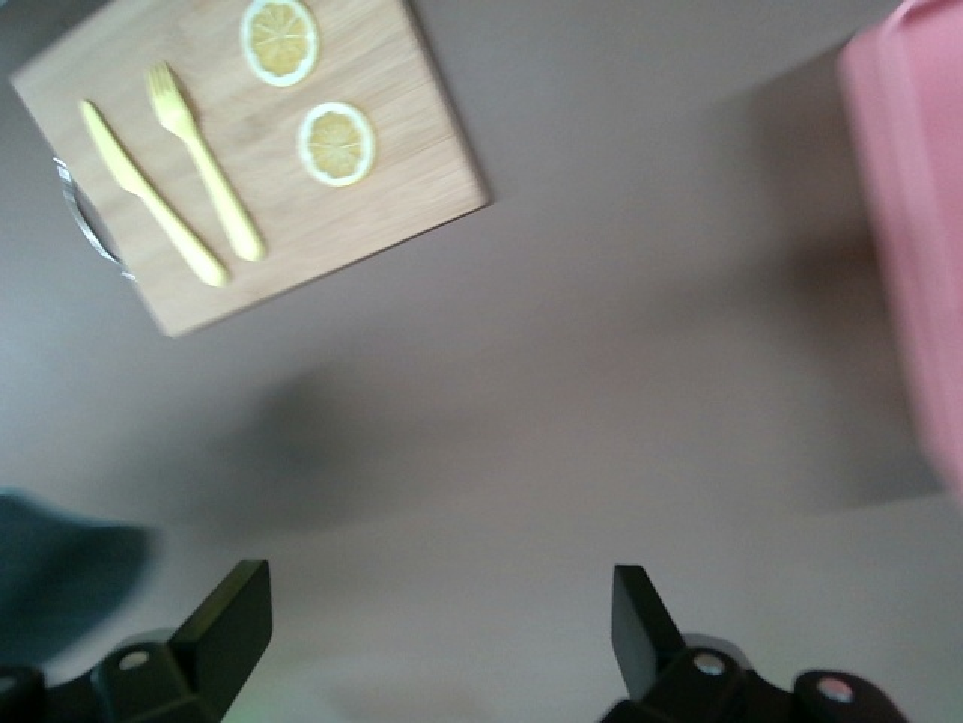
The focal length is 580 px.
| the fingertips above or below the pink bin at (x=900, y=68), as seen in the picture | below |
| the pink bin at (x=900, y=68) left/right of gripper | right |
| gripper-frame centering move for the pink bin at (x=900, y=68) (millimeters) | right 263; up 215 |
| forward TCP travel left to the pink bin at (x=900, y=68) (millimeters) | 208 |
